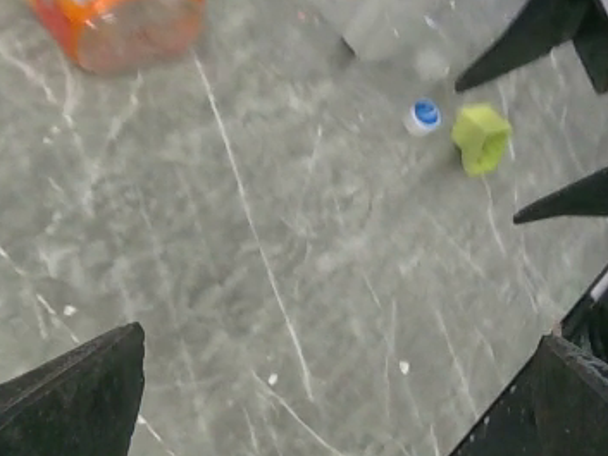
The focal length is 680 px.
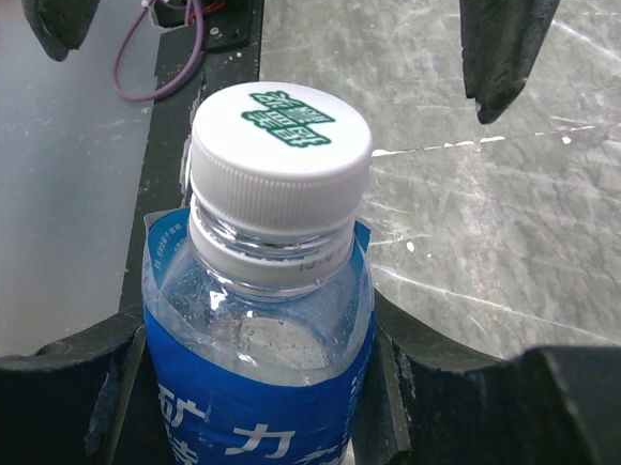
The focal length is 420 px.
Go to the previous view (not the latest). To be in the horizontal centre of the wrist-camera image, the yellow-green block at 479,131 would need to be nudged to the left.
